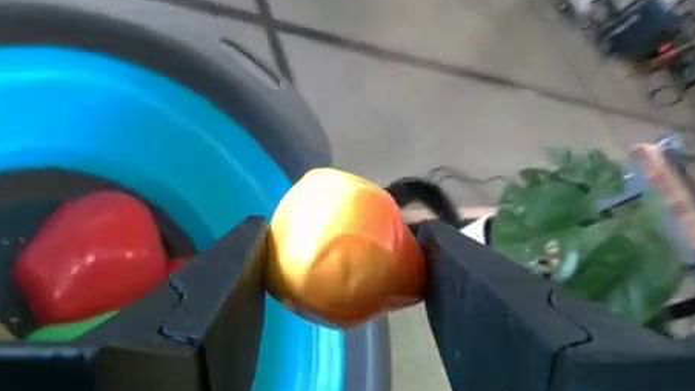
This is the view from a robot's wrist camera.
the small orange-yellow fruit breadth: 29 millimetres
